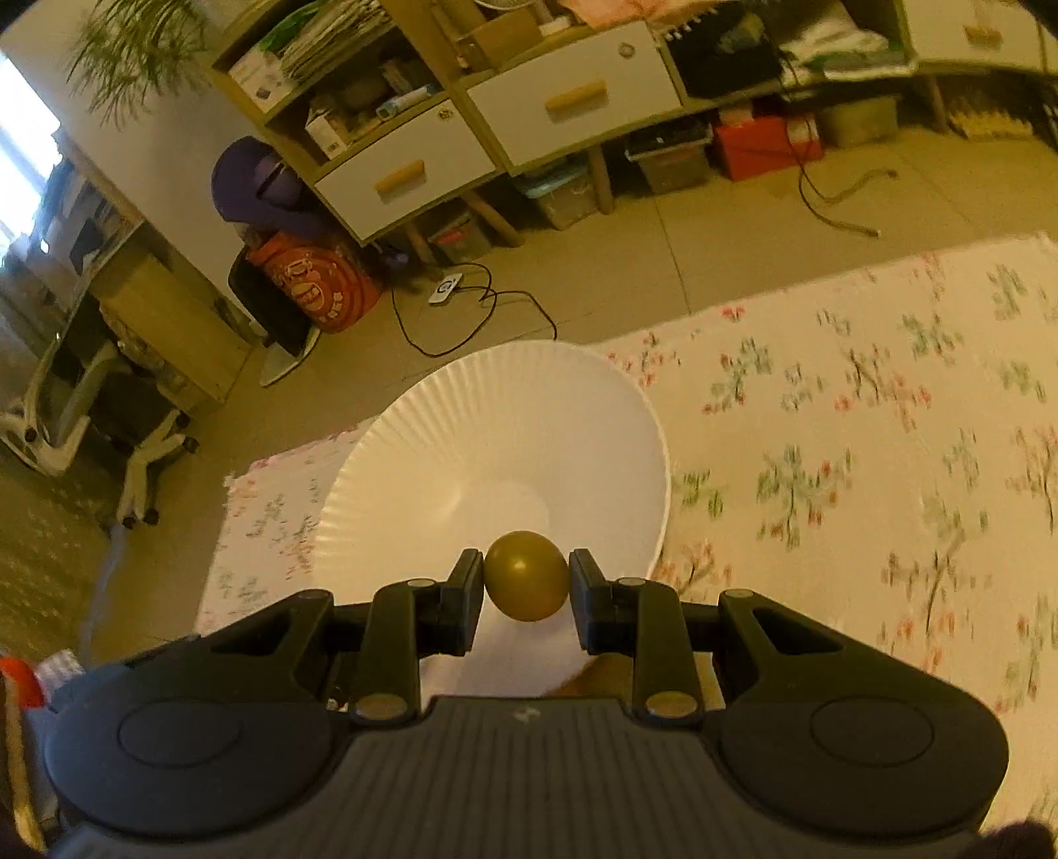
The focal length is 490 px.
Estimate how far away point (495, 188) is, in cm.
99.3
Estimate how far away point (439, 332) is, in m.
1.027
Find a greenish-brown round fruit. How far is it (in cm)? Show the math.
Location: (527, 573)
Opposite edges: (527, 530), (527, 621)
Size in pixels = 621 - 530 = 91 px
Actual size ≈ 2.9 cm
Distance from the camera = focal length · actual size / size in pixels = 490 · 2.9 / 91 = 15.6 cm
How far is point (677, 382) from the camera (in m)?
0.264
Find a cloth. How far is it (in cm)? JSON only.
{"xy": [861, 433], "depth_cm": 19.4}
